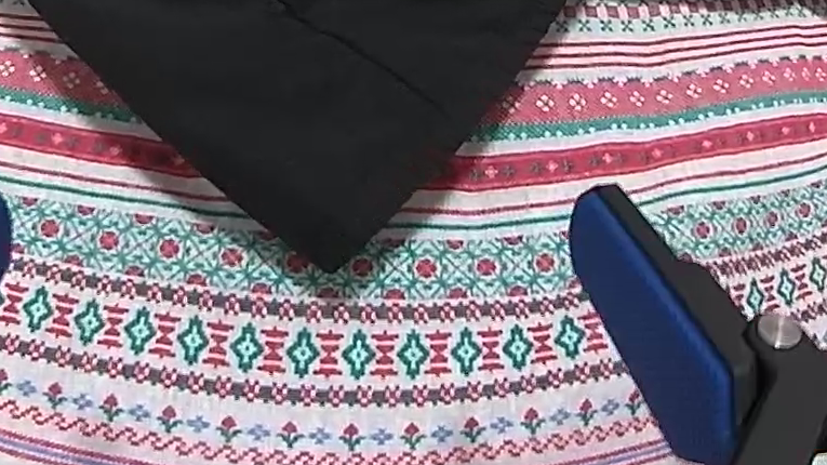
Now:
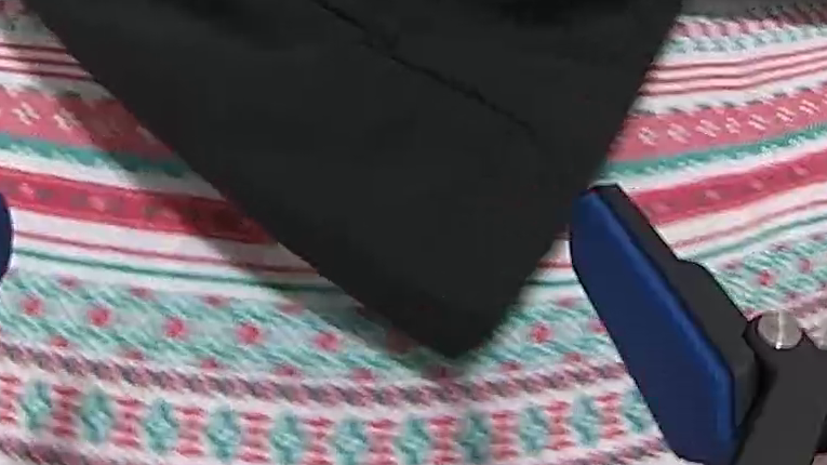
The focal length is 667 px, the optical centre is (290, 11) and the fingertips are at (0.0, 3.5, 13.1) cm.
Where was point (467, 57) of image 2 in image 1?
[362, 23]
